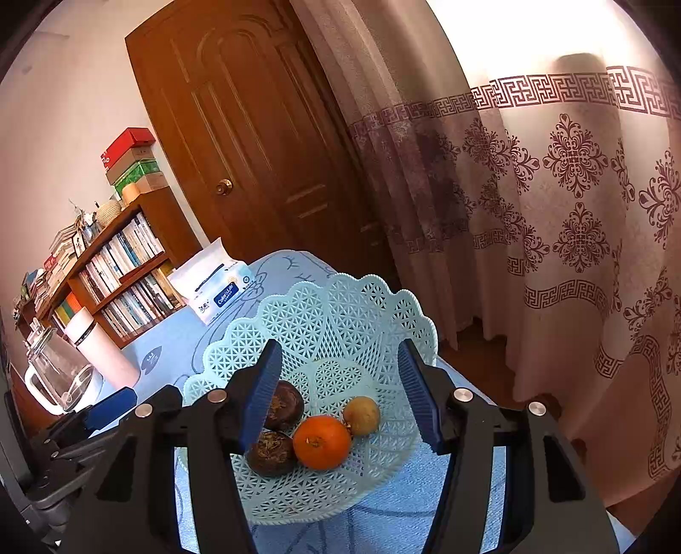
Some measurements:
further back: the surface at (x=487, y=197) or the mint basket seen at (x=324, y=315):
the surface at (x=487, y=197)
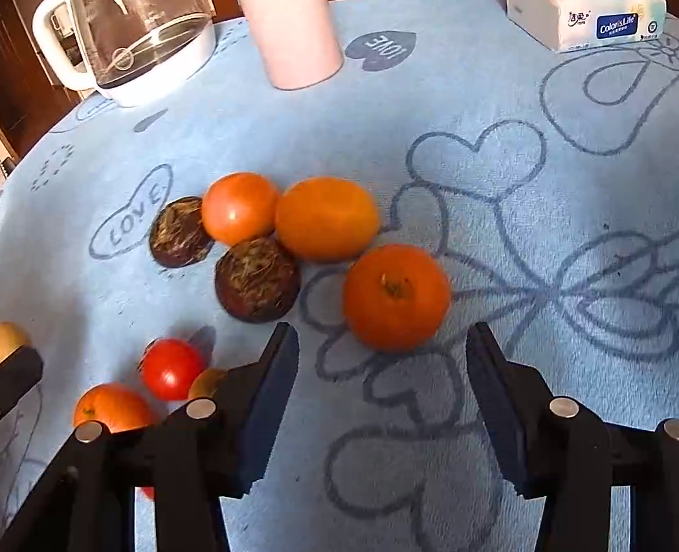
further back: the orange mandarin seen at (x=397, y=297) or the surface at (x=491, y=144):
the surface at (x=491, y=144)
